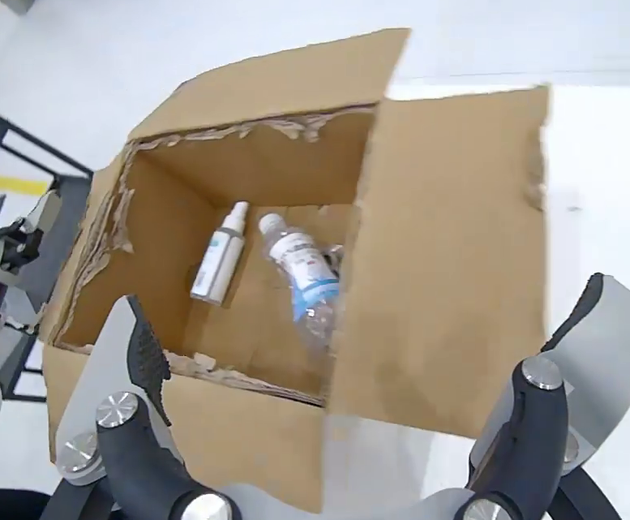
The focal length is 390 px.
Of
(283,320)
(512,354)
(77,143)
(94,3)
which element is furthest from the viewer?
(94,3)

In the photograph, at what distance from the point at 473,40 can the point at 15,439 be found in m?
2.456

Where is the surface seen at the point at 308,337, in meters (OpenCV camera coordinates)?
(-0.012, 0.089, 0.440)

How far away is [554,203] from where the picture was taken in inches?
14.29

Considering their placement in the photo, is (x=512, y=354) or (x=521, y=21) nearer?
(x=512, y=354)

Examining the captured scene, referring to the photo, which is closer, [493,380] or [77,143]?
[493,380]

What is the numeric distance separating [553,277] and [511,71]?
112.7cm

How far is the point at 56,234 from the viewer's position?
56.04 inches

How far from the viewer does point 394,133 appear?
0.288 metres

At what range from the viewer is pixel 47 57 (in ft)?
10.112

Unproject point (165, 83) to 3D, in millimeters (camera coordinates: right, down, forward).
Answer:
(-800, -918, 2131)

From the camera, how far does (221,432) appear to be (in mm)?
278

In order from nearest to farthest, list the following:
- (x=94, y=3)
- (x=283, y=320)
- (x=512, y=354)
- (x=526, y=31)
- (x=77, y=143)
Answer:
(x=512, y=354) < (x=283, y=320) < (x=526, y=31) < (x=77, y=143) < (x=94, y=3)

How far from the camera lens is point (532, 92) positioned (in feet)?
0.801

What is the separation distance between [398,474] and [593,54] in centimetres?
133.6

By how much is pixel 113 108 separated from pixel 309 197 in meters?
2.246

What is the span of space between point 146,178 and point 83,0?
3.771m

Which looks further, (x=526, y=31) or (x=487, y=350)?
(x=526, y=31)

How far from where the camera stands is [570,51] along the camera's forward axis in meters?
1.104

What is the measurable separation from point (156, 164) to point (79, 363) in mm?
227

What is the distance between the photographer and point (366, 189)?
28.4 cm

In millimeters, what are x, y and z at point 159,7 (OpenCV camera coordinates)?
(-988, -1566, 2507)

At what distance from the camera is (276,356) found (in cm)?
45.2
